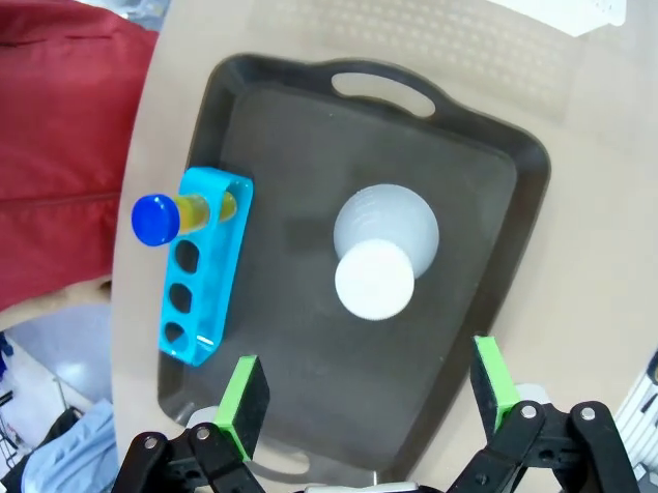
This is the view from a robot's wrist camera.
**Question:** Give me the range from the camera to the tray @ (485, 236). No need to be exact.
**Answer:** Approximately 12in

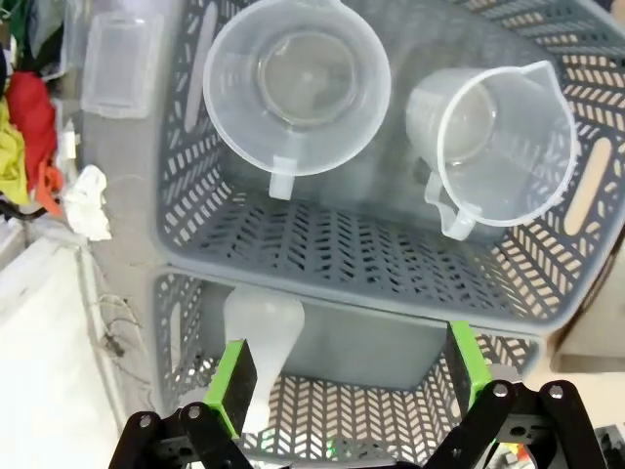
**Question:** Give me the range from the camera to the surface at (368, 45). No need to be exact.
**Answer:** Approximately 6in

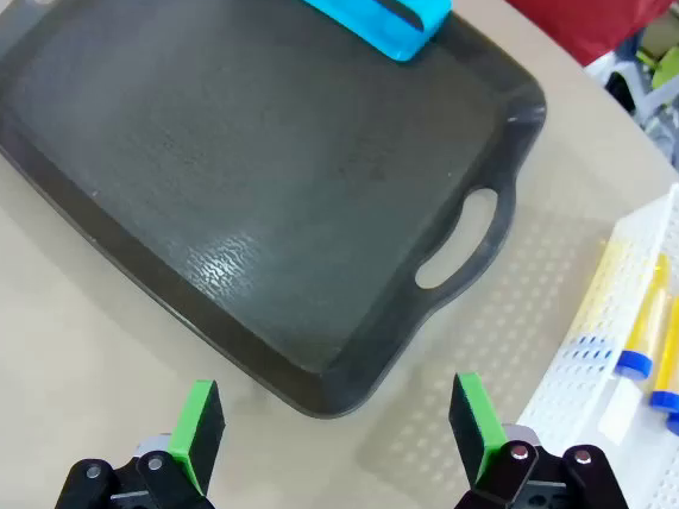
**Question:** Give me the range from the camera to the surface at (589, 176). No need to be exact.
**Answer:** Approximately 12in

